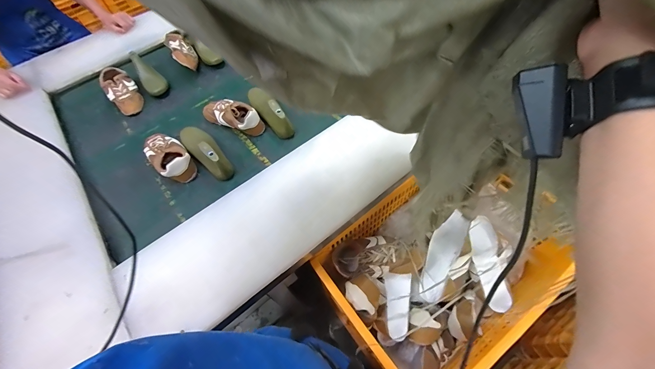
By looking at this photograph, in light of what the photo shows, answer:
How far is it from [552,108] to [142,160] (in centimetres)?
94.0

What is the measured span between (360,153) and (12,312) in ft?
2.598

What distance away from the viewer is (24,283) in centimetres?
60.3

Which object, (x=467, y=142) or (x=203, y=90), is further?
(x=203, y=90)

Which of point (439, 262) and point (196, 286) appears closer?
point (196, 286)

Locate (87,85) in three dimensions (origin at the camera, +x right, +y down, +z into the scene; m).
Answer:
(-0.862, -0.356, 1.017)

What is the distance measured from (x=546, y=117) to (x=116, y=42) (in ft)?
4.601

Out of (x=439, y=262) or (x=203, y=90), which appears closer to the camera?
(x=439, y=262)

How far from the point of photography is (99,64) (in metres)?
1.080

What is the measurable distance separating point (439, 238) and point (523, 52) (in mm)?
562

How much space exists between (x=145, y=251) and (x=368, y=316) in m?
0.535

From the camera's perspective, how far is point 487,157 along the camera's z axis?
1.435 ft

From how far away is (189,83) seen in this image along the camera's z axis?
1.013 meters

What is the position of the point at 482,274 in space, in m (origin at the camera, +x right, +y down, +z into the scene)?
(0.419, 0.243, 0.765)

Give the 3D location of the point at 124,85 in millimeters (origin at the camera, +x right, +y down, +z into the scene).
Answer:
(-671, -328, 935)

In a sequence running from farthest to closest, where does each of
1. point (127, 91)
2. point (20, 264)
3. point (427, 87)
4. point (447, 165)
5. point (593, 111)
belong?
1. point (127, 91)
2. point (20, 264)
3. point (447, 165)
4. point (427, 87)
5. point (593, 111)

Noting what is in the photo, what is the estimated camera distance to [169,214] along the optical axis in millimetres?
724

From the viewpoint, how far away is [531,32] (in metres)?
0.241

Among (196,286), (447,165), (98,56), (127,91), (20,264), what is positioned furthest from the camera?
(98,56)

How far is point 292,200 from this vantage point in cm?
67.5

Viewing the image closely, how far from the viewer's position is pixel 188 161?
29.68 inches

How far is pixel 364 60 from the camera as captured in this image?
0.835ft

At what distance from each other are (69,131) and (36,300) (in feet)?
1.898
